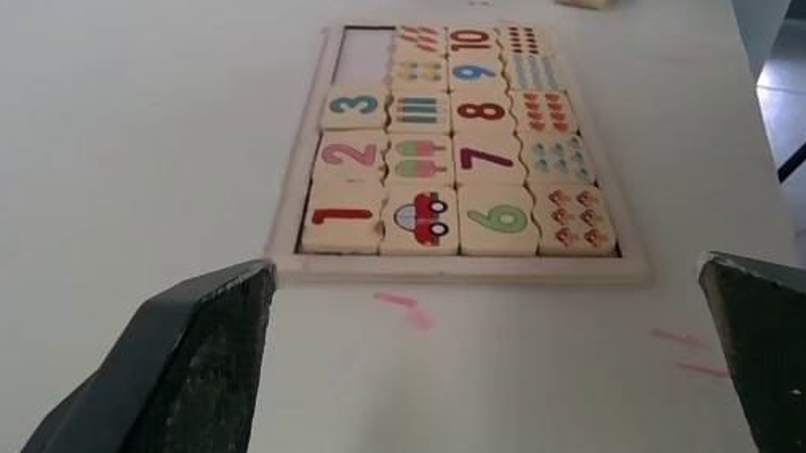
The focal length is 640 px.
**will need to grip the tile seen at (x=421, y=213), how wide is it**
~0.027 meters

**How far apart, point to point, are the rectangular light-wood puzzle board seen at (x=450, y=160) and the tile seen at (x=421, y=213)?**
~0.035 meters

